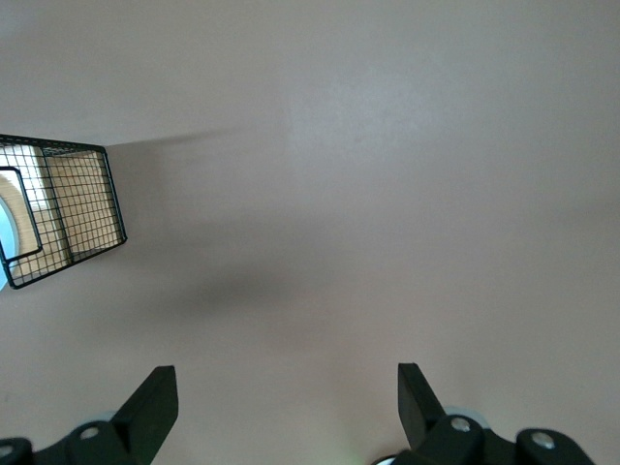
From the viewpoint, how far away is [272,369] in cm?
66.3

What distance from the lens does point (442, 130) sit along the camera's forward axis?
1.935 feet

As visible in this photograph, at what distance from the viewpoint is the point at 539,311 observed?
65.1 cm

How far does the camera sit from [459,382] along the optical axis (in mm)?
674

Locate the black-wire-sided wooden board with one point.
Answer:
(69, 209)

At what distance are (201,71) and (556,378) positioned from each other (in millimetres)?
805

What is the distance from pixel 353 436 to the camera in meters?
0.69

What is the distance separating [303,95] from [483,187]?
32.5cm

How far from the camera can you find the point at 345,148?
1.946 ft

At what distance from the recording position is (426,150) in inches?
23.45

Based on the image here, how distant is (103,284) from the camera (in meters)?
0.63

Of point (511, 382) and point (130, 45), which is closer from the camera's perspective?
point (130, 45)

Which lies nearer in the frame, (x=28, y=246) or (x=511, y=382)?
(x=28, y=246)

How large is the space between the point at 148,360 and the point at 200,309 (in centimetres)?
13.5

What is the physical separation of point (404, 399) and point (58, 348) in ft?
2.34

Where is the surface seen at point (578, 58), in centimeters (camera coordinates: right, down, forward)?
(41.0, -27.0, 57.1)

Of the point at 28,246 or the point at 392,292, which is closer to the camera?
the point at 28,246

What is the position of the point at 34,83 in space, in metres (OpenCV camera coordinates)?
(-0.425, -0.230, 0.567)
